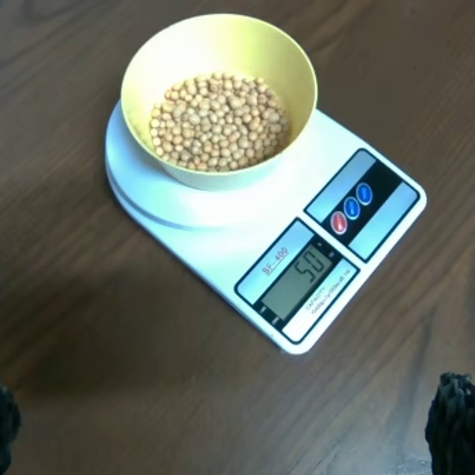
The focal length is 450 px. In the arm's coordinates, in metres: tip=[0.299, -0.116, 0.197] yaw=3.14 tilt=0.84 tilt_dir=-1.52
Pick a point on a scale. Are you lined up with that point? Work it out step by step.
Scale: pixel (285, 240)
Going straight down, the gripper lands at: (243, 423)
Gap right in the image ≈ 0.030 m
Gap up in the image ≈ 0.114 m
Image right, in the arm's axes = (cos(yaw), sin(yaw)) = (cos(3.14), sin(3.14)) = (-1.000, 0.002)
Image up, in the arm's axes = (-sin(yaw), cos(yaw)) = (-0.002, -1.000)
Move = gap right × image right + gap up × image up = 0.030 × (-1.000, 0.002) + 0.114 × (-0.002, -1.000) = (-0.030, -0.114) m
New position = tip + move = (0.299, -0.116) + (-0.030, -0.114) = (0.269, -0.230) m
Distance to move = √((-0.030)² + (-0.114)²) = 0.118 m
Lined up (within 0.02 m)? 0.118 ≥ 0.02, so no
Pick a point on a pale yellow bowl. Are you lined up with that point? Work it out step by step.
Pale yellow bowl: pixel (220, 42)
Going straight down, the gripper lands at: (243, 423)
Gap right in the image ≈ -0.011 m
Gap up in the image ≈ 0.239 m
Image right, in the arm's axes = (cos(yaw), sin(yaw)) = (cos(3.14), sin(3.14)) = (-1.000, 0.002)
Image up, in the arm's axes = (-sin(yaw), cos(yaw)) = (-0.002, -1.000)
Move = gap right × image right + gap up × image up = -0.011 × (-1.000, 0.002) + 0.239 × (-0.002, -1.000) = (0.011, -0.239) m
New position = tip + move = (0.299, -0.116) + (0.011, -0.239) = (0.310, -0.355) m
Distance to move = √(0.011² + (-0.239)²) = 0.239 m
Lined up (within 0.02 m)? 0.239 ≥ 0.02, so no
